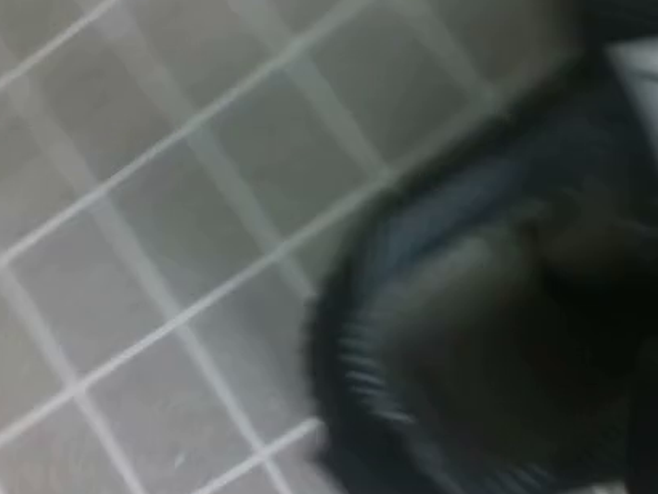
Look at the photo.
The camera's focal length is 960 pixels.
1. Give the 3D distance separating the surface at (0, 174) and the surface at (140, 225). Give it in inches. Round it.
2 inches
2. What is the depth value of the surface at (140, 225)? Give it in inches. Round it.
12 inches
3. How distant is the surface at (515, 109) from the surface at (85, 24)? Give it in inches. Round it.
5 inches
